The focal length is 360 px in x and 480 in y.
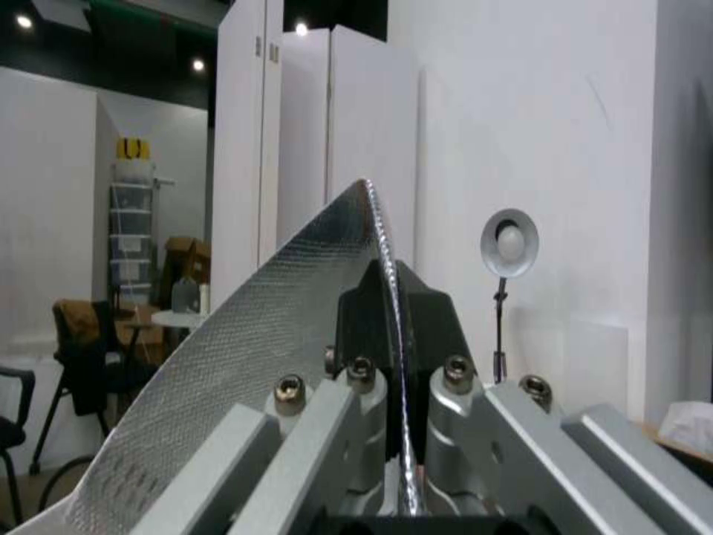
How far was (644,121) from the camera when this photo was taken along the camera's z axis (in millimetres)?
829

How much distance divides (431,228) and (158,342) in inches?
108.57

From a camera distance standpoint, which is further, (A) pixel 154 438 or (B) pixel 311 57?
(B) pixel 311 57

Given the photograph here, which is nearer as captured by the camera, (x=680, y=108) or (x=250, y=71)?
(x=680, y=108)

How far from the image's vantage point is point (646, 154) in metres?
0.817

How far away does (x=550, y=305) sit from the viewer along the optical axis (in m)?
1.017

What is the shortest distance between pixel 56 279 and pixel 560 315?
366.4 centimetres

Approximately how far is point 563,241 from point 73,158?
3706mm

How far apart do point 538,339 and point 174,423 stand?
1070 mm

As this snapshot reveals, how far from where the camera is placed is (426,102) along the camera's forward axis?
4.808 ft

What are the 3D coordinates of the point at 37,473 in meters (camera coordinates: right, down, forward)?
(-1.982, 0.955, 2.242)

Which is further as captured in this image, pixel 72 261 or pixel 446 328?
pixel 72 261

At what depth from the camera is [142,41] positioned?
5221 mm

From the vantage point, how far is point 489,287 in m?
1.222

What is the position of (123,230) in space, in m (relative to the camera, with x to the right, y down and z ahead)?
(-2.351, -0.289, 3.632)

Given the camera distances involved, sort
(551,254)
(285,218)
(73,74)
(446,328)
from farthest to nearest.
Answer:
(73,74) → (285,218) → (551,254) → (446,328)

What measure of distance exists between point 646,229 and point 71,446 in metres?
3.078

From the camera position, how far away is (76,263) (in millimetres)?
3066

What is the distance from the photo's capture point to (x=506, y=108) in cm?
115.5

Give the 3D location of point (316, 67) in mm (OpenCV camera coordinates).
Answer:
(-146, -557, 1328)

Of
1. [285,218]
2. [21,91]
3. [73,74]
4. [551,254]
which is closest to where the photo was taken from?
[551,254]

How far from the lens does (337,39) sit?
4.383ft

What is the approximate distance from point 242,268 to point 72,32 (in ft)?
19.081
